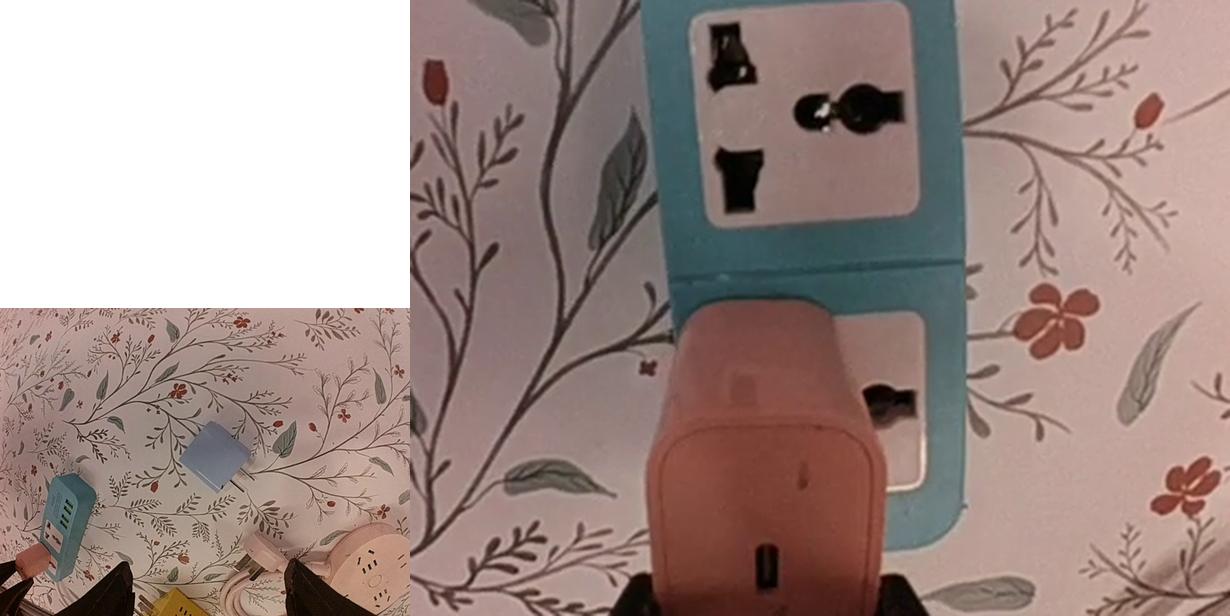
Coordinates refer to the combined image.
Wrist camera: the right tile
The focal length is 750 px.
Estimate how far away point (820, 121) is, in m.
0.113
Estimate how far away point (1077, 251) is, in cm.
14.8
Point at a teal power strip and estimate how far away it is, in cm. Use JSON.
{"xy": [795, 38], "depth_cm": 11.1}
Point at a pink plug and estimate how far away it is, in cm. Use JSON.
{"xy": [769, 522], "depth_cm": 8.0}
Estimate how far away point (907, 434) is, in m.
0.123
